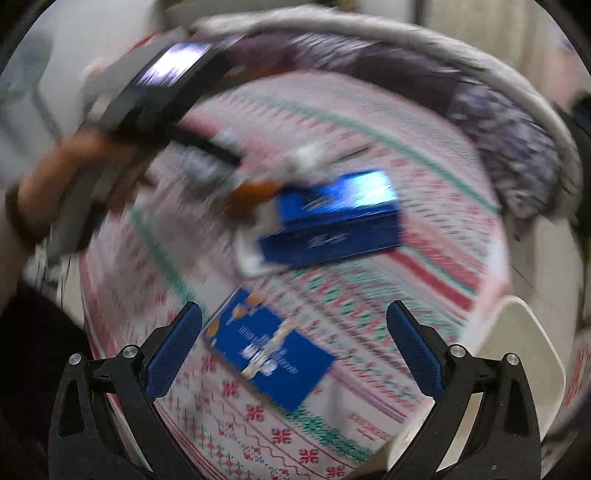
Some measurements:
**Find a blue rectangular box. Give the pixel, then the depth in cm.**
[332, 225], 18.3 cm

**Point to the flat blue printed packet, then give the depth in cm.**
[272, 351], 15.4 cm

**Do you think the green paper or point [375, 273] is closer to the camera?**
I can't see the green paper here.

